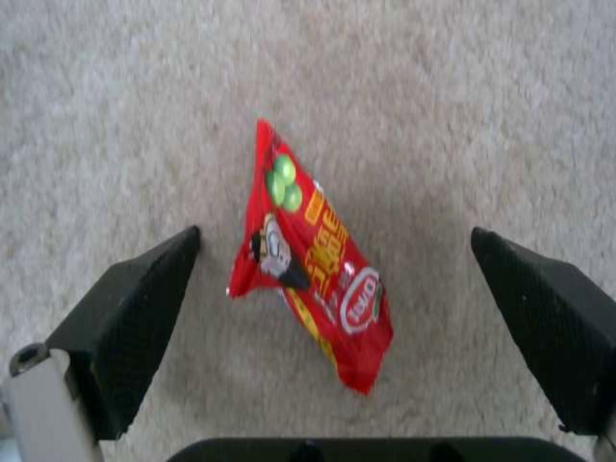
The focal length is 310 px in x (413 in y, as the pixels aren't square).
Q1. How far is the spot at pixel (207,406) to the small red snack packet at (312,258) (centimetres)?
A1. 6.3 centimetres

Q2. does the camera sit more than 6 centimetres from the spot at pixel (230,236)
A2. yes

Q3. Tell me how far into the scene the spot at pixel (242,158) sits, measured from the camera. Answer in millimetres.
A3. 130 millimetres

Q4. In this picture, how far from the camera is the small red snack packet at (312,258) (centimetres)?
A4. 11.8 centimetres

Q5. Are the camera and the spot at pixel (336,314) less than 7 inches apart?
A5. yes

